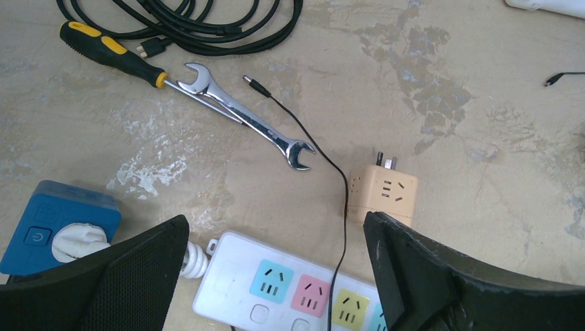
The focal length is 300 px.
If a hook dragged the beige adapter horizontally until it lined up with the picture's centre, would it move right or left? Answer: left
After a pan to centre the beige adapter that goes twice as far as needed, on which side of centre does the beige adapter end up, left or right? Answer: left
